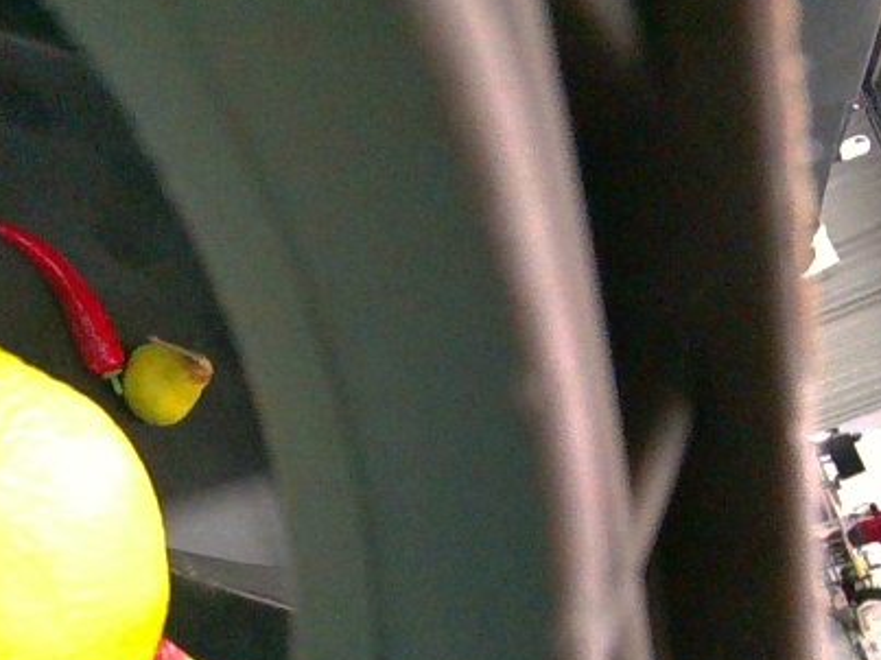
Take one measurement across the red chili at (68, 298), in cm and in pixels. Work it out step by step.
Actual span ≈ 14.0 cm
Opposite edges: (19, 228), (122, 375)
Span in the image = √((122 - 19)² + (375 - 228)²) = 179 px
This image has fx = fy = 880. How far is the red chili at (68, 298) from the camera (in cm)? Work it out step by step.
Distance = focal length × actual span / span in the image = 880 × 14.0 / 179 = 68.8 cm
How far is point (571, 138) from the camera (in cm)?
7.0
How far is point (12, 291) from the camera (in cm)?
67.9
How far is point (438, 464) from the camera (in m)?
0.060
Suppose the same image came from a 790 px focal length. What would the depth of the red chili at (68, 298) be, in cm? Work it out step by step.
Distance = focal length × actual span / span in the image = 790 × 14.0 / 179 = 61.8 cm
